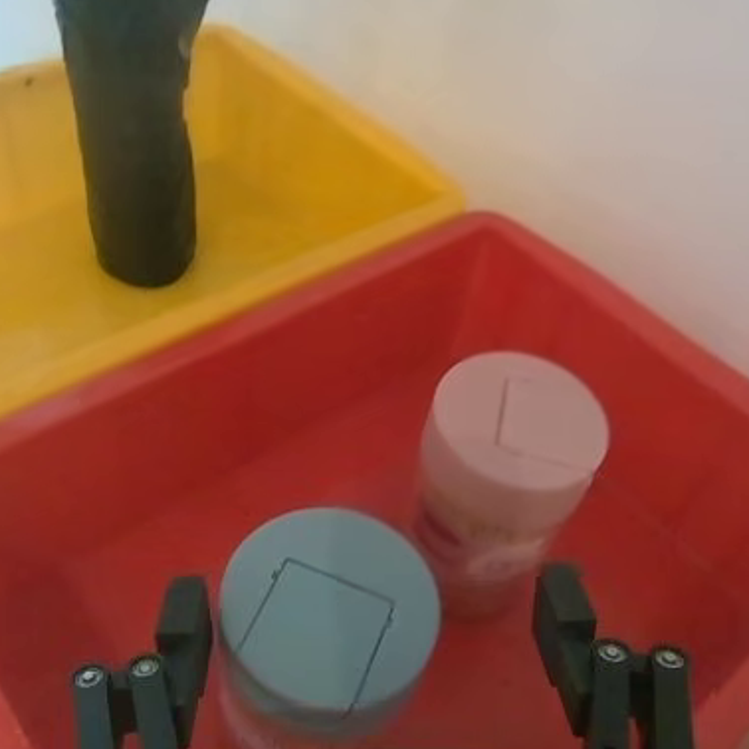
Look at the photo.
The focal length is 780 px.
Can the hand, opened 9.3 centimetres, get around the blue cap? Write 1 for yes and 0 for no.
1
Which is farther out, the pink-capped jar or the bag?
The bag
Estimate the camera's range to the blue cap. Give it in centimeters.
Roughly 16.7 centimetres
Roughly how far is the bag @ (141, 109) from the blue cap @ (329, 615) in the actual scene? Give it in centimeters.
Roughly 20.1 centimetres
